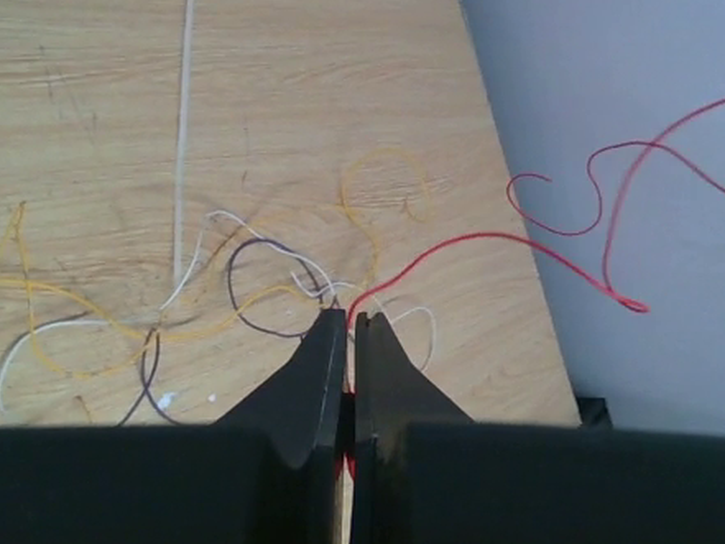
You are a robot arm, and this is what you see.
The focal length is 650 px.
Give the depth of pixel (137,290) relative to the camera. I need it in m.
0.40
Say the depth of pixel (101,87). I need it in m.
0.40
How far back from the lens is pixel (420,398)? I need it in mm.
91
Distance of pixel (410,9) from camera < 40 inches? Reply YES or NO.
YES
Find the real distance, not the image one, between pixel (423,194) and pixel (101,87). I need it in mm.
334
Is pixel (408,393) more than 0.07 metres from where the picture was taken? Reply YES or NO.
YES
